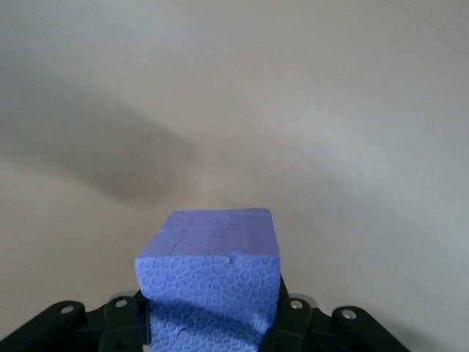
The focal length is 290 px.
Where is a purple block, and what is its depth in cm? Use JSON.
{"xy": [209, 269], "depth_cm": 11.2}
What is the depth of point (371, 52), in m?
0.256
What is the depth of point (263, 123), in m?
0.265
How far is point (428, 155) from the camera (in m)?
0.295
